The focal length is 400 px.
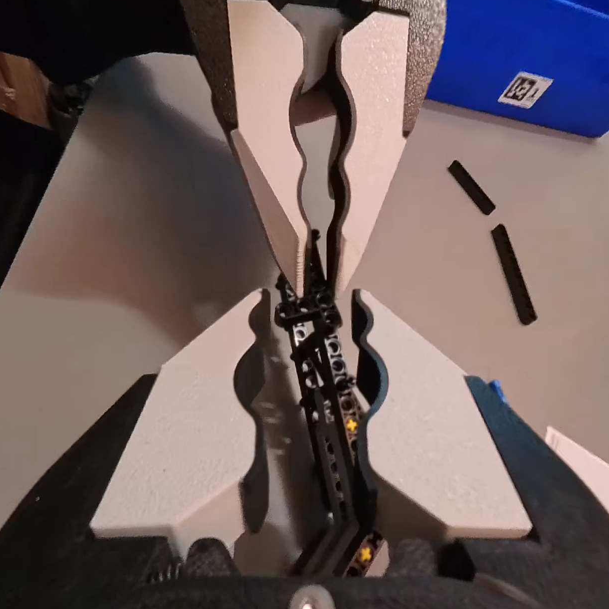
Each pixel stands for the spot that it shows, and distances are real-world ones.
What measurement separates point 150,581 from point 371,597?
1.22 inches

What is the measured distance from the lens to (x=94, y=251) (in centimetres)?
22.0

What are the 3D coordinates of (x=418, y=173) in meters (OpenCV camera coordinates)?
(0.095, -0.106, 0.338)

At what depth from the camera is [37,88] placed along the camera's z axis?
2.905 feet

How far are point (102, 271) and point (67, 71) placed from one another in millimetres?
143

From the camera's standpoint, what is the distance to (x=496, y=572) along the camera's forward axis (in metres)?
0.05

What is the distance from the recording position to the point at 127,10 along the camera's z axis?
0.23 metres

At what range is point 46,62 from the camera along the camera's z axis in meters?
0.26

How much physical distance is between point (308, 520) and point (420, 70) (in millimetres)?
190

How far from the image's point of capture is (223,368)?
0.09m

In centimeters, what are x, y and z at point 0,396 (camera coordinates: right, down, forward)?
(-12.9, 4.0, 17.3)

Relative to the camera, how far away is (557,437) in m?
0.24

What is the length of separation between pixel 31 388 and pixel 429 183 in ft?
1.00

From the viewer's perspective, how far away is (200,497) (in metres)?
0.07

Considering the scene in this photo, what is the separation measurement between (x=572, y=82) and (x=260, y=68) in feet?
1.28

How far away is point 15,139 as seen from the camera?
310 mm

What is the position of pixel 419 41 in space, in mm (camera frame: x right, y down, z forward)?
(41, -93, 150)
